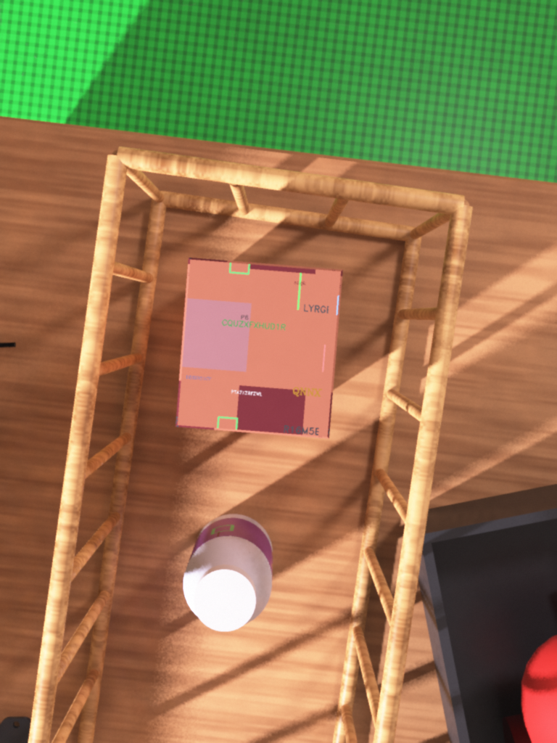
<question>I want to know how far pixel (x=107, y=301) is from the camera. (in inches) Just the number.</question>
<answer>21.9</answer>
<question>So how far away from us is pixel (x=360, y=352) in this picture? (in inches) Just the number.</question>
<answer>29.9</answer>
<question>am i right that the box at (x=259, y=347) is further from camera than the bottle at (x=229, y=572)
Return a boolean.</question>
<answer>false</answer>
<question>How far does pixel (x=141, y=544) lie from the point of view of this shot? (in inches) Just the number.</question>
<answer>30.1</answer>
